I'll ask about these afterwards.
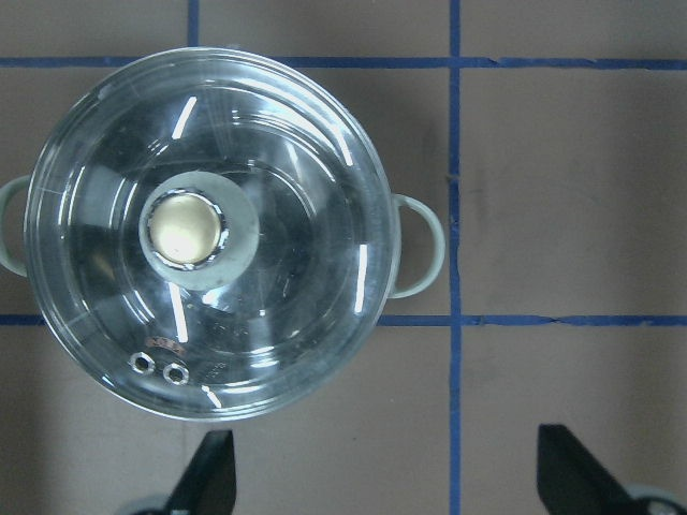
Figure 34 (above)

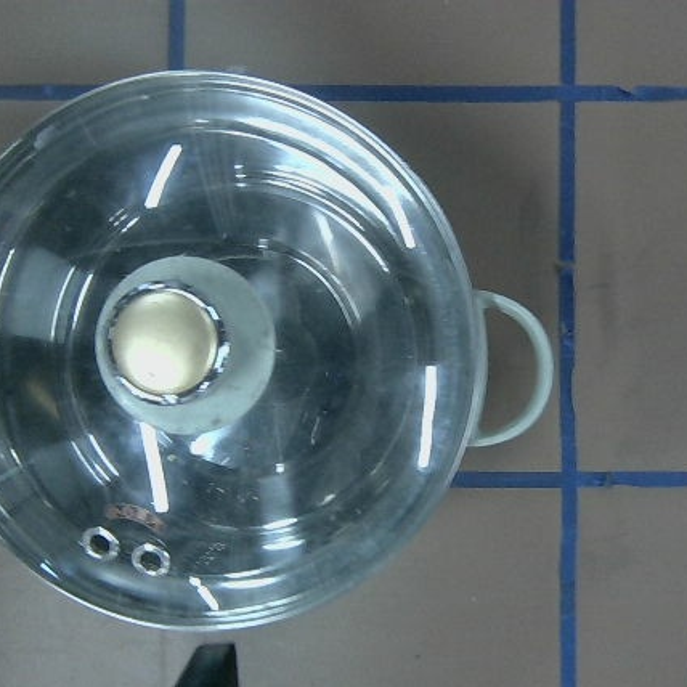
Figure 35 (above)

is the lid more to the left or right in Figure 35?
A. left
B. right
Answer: A
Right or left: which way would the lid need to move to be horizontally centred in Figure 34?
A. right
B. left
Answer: A
